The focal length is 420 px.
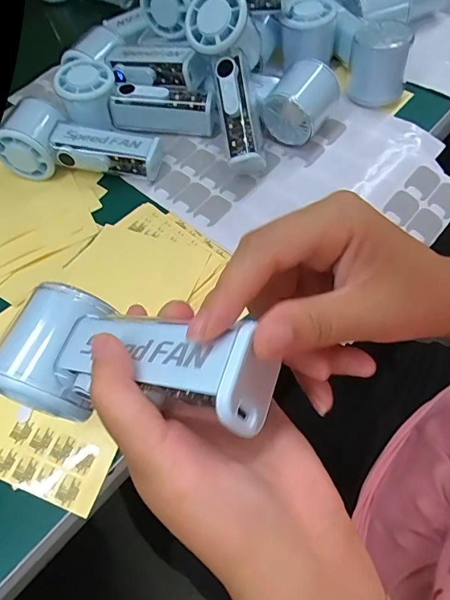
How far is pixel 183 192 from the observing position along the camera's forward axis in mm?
407

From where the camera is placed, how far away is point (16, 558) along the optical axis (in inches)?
11.39

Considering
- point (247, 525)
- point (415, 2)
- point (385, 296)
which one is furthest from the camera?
point (415, 2)

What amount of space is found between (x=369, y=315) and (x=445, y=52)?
1.752ft

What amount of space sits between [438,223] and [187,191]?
232 millimetres

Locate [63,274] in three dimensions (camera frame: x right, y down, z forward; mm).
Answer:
(-143, -22, 375)

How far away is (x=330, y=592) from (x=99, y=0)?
0.723 m

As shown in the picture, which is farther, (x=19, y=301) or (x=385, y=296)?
(x=19, y=301)

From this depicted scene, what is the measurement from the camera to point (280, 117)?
0.405 m

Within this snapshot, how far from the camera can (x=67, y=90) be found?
0.404 m

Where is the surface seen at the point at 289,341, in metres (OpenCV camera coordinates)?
(0.023, 0.015, 0.154)

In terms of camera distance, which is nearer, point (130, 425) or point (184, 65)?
point (130, 425)

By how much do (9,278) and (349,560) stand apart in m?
0.343

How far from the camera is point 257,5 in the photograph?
42.5 centimetres

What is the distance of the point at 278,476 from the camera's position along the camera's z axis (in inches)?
6.41

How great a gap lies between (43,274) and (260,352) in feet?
0.943

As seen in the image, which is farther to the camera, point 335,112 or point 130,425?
point 335,112

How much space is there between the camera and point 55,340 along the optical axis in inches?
8.17

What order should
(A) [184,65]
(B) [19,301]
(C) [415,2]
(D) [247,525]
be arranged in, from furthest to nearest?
(C) [415,2] > (A) [184,65] > (B) [19,301] > (D) [247,525]

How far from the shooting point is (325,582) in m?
0.144

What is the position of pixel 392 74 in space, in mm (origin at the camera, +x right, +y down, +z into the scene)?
(168, -226, 427)

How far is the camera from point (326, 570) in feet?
0.479

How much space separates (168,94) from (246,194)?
12.7 cm
